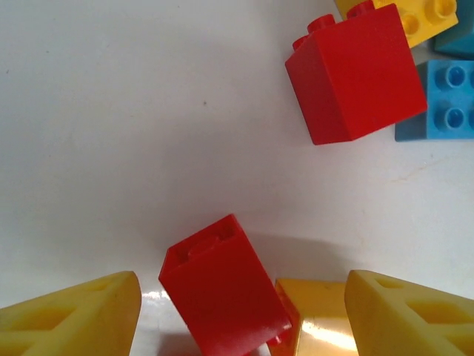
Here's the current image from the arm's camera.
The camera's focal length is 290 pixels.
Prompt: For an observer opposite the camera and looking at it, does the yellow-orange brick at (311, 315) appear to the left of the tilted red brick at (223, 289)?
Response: yes

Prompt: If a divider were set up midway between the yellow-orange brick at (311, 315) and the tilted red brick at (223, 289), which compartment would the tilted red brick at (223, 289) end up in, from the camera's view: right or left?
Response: left

